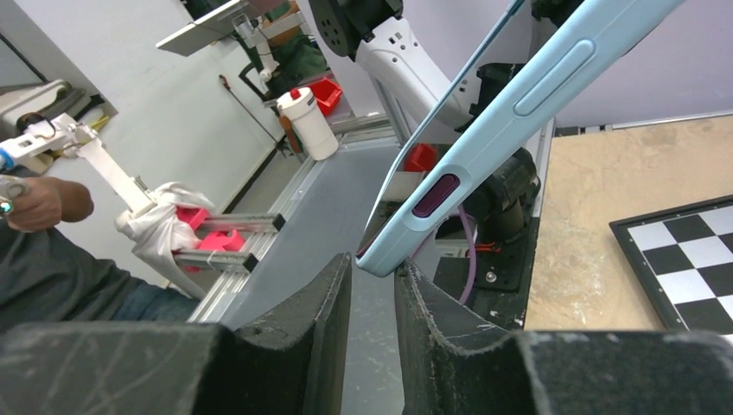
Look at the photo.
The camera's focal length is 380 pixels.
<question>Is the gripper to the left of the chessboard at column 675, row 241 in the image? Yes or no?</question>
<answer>Yes.</answer>
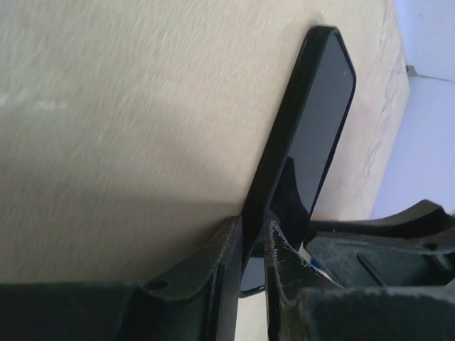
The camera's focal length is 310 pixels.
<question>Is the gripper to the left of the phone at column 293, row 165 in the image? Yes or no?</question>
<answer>Yes.</answer>
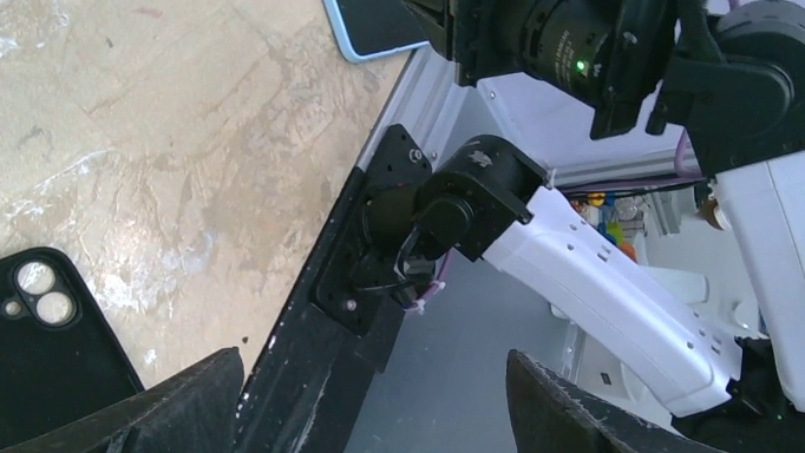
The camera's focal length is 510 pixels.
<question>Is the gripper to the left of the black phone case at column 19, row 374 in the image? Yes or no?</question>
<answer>No.</answer>
